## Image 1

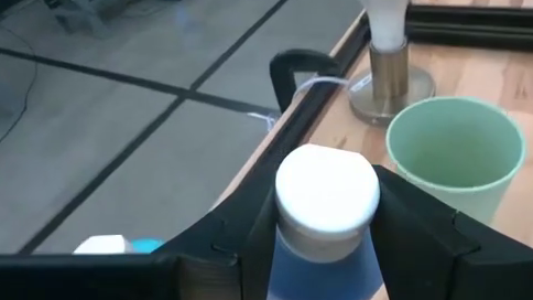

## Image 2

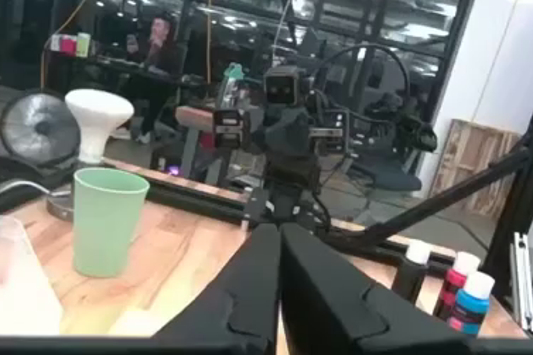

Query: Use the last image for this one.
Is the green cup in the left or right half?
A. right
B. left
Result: B
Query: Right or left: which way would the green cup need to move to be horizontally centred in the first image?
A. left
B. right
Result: A
